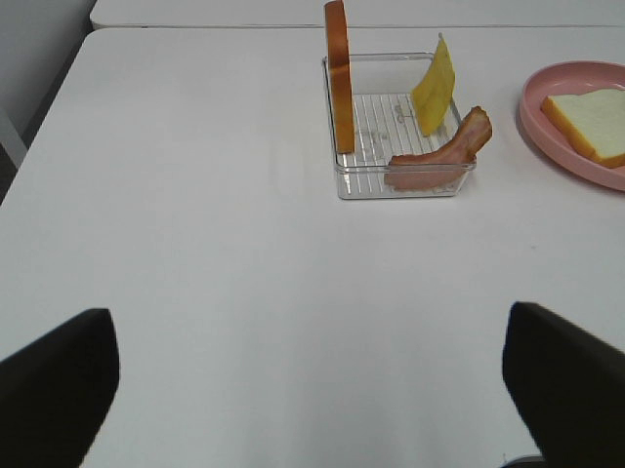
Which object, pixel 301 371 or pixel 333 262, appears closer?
pixel 301 371

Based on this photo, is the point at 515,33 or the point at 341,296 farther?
the point at 515,33

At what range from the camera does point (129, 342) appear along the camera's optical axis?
15.01 inches

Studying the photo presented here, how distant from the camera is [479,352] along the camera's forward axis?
0.38 metres

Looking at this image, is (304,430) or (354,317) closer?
(304,430)

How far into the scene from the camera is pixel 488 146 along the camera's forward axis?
1.767ft

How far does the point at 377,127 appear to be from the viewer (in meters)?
0.56

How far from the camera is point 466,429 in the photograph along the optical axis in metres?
0.34

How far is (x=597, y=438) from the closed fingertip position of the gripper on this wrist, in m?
0.06

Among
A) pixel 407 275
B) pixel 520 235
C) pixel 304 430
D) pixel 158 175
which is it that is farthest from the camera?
pixel 158 175

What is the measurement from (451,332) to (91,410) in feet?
1.09

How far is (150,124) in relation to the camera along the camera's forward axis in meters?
0.55

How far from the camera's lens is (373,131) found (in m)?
0.55

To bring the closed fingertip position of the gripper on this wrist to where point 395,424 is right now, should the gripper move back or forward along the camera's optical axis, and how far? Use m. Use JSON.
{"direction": "forward", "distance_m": 0.224}

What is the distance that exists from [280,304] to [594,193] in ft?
1.11

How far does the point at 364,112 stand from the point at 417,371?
12.49 inches

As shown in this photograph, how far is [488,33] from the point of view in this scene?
0.69 metres

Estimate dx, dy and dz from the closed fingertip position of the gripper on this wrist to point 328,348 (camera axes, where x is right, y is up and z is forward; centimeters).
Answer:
(1.4, -7.5, 25.9)

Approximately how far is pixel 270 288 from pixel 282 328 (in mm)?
39

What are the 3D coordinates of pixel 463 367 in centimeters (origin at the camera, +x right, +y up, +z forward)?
(11.7, -11.9, 37.3)

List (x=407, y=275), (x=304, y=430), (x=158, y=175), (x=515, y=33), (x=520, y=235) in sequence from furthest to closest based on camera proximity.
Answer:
(x=515, y=33)
(x=158, y=175)
(x=520, y=235)
(x=407, y=275)
(x=304, y=430)

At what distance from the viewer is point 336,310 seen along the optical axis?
1.319 ft

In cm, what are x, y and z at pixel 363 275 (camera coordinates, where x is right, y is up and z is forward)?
(4.7, -5.6, 42.5)

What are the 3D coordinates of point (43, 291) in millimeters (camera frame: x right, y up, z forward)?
(-225, -66, 410)

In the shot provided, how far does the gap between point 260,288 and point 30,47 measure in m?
0.45

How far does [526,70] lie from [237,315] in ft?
1.63

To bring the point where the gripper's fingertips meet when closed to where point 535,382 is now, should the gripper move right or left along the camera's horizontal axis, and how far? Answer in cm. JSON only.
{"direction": "right", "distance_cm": 5.0}
